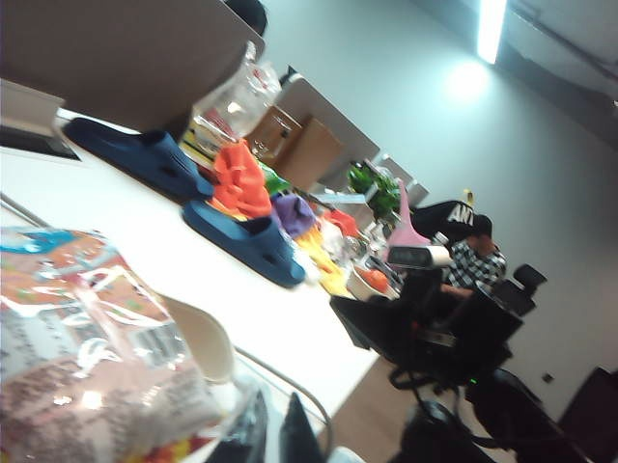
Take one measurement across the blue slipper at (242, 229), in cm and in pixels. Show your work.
Physical size ≈ 25.7 cm
Edge pixels: (198, 200), (304, 271)
Apparent size = √((304 − 198)² + (271 − 200)²) = 128 px
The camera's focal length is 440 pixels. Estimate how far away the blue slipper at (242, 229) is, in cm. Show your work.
Distance from the camera = focal length × physical size / apparent size = 440 × 25.7 / 128 = 88.3 cm
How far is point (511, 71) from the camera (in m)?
4.64
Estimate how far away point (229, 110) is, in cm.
99.9
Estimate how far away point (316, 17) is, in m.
4.79
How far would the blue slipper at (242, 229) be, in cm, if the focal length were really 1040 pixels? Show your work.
Distance from the camera = focal length × physical size / apparent size = 1040 × 25.7 / 128 = 208.8 cm
